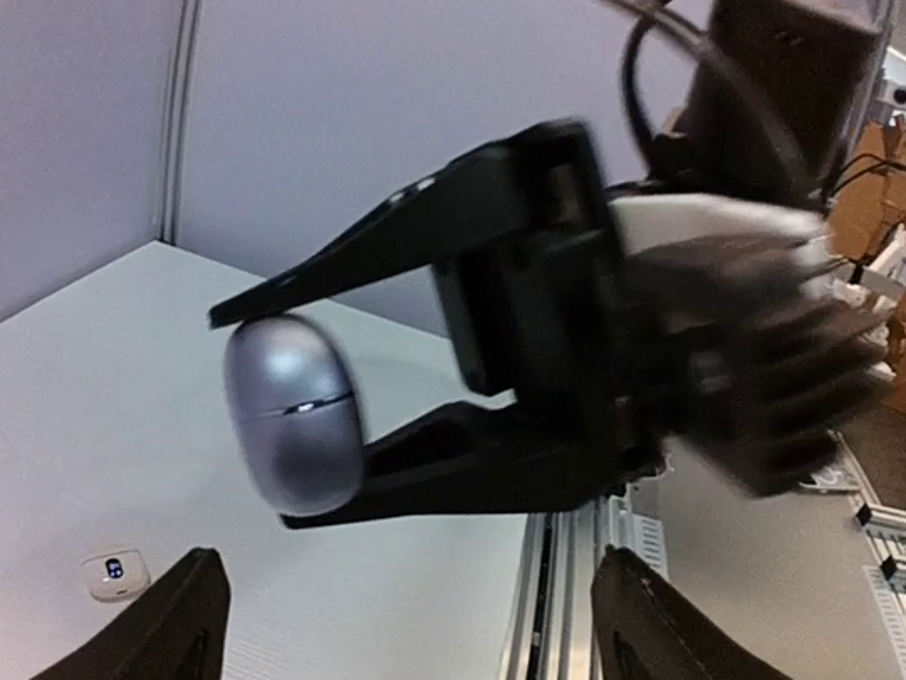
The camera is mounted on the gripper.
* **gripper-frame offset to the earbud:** left: 2 cm; up: 2 cm; forward: 3 cm
